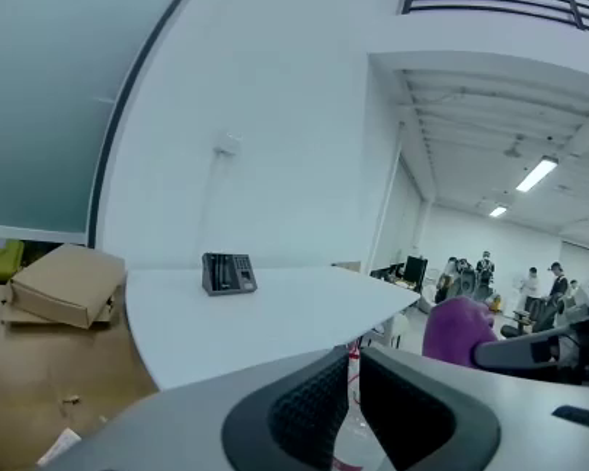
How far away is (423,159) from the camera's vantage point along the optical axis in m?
3.351

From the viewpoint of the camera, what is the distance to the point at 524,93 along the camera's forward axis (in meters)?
1.099

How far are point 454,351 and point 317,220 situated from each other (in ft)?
4.323

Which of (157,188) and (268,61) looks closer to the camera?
(157,188)

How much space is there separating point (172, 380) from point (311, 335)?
0.319 metres

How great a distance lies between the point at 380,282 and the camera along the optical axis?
118.5 centimetres

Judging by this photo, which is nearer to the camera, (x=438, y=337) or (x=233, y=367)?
(x=438, y=337)

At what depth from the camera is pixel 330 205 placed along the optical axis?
5.075 feet

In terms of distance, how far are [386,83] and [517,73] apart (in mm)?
1137

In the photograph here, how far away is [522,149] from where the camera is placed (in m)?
1.804

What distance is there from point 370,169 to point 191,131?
1.627 meters

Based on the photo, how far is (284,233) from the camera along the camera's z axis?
124.9 cm

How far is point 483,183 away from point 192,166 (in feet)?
16.409

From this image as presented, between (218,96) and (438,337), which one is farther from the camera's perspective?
(218,96)

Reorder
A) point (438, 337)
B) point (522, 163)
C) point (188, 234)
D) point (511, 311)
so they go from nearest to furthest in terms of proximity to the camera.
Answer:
point (438, 337)
point (188, 234)
point (522, 163)
point (511, 311)

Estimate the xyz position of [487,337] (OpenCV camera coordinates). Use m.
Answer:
(0.197, 0.109, 0.157)

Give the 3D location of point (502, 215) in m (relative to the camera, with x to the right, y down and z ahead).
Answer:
(4.677, -0.533, 3.588)

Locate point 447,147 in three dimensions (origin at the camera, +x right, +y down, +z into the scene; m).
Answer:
(2.362, -1.478, 2.831)

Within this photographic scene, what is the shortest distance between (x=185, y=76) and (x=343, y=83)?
1066 mm

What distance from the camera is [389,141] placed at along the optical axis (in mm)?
2165

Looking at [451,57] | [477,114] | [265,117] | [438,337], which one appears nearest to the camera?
[438,337]

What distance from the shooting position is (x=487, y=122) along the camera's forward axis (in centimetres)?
177.8

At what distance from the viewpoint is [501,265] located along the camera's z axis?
350.2 cm
